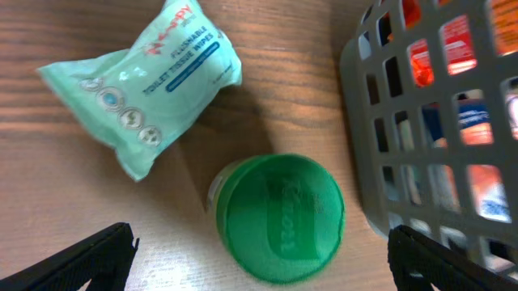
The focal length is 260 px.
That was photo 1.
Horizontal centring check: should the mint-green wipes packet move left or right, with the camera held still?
right

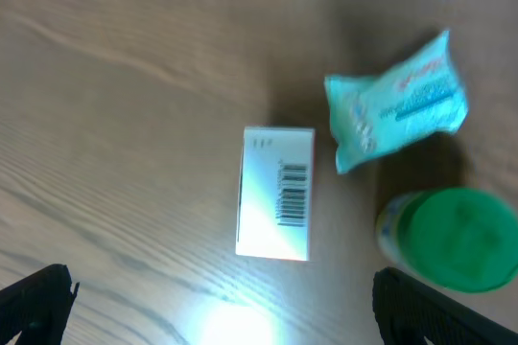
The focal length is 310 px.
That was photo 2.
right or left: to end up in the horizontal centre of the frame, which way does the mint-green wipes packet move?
left

